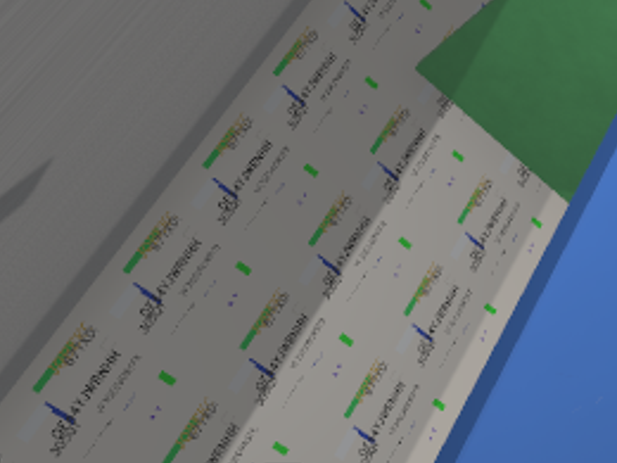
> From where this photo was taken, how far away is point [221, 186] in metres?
1.39
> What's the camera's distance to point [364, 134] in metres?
1.49
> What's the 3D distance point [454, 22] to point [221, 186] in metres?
0.61
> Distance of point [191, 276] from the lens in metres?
1.34
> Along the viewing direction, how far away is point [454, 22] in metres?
1.61
